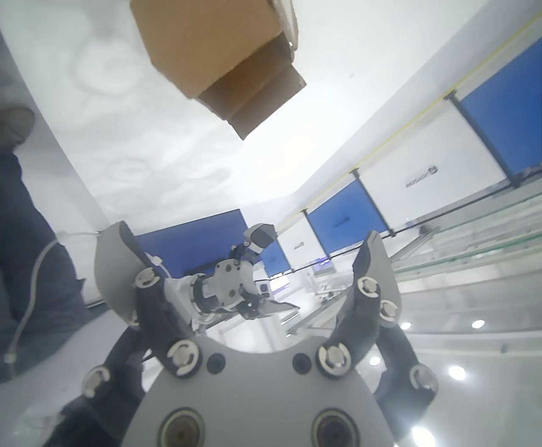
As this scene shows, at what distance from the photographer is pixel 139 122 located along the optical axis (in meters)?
0.244

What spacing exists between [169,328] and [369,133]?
8.870 feet

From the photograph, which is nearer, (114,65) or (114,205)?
(114,65)

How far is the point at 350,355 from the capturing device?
0.061m

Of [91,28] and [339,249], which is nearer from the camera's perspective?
[91,28]

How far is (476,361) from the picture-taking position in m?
2.943

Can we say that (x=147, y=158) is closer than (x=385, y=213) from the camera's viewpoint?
Yes

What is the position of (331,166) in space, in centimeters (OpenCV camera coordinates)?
(90.6, -75.6, 266.9)

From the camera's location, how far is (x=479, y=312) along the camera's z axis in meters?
3.594

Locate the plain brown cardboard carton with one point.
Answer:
[224,55]

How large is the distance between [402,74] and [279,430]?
21.50 inches

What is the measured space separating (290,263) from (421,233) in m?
3.569

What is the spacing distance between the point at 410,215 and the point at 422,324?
3.366 metres

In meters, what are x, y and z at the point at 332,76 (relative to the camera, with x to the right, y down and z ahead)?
(0.110, -0.233, 0.313)

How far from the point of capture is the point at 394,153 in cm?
261.0

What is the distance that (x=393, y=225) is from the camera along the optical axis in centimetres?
279.4

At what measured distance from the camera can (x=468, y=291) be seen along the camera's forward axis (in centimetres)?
401.0

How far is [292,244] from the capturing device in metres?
4.729
